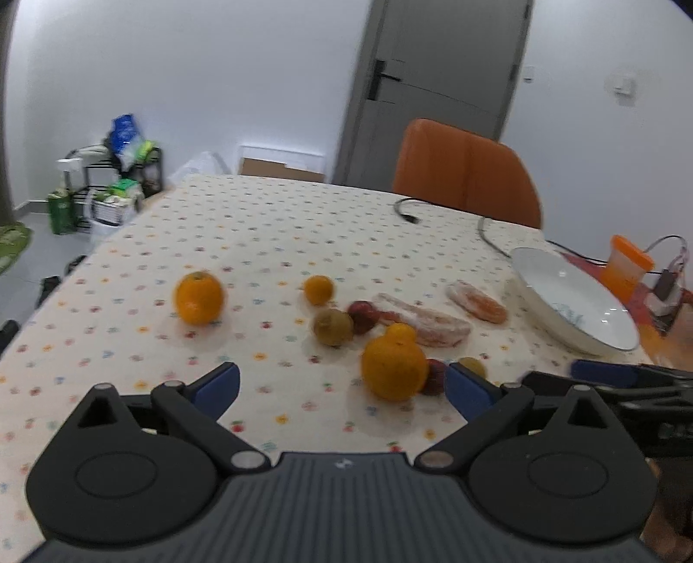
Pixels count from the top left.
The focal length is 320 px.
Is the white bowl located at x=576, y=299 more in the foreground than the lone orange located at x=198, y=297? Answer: no
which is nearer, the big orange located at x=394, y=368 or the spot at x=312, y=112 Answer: big orange located at x=394, y=368
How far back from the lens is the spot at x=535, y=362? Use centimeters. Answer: 25.5
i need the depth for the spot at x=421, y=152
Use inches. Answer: 24.7
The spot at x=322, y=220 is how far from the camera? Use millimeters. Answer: 407
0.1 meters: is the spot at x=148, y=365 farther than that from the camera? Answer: yes
